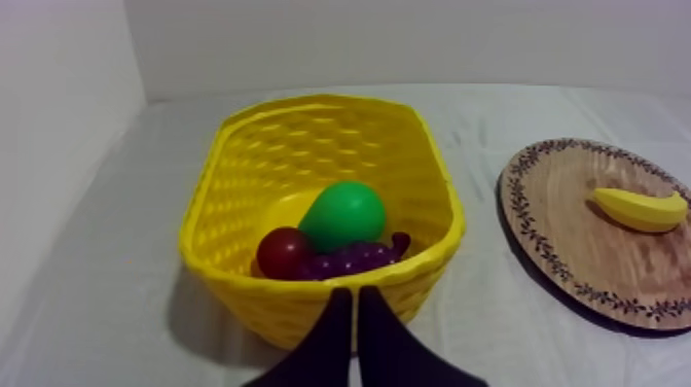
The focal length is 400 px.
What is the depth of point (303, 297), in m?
0.21
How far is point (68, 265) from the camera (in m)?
0.37
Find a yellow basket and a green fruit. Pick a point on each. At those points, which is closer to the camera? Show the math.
Yellow basket: pixel (300, 143), depth ~ 40.6 cm
Green fruit: pixel (343, 219), depth ~ 32.1 cm
Comparison: 32.1 < 40.6
Answer: green fruit
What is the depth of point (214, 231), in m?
0.31
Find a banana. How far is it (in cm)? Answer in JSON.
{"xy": [649, 214], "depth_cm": 33.6}
